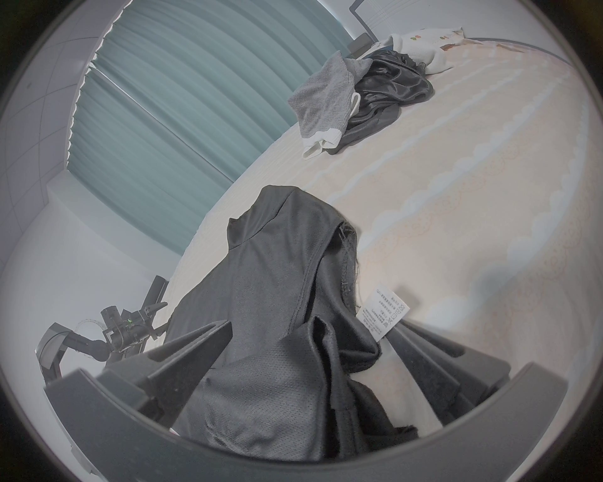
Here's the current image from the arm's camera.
- Let me know the depth of the spot at pixel (198, 289).
- 34.2 centimetres.
- I need the depth offset of the spot at pixel (216, 100) relative to the spot at pixel (273, 206), please.
- 75.6 centimetres.
- Using depth, how far is the spot at pixel (273, 206) from the spot at pixel (340, 303)?
- 21.7 centimetres.
- Depth estimate for the spot at pixel (437, 172), please.
- 10.5 centimetres.
- Now find how far the spot at pixel (406, 213) is from the spot at pixel (437, 172).
- 5.1 centimetres.
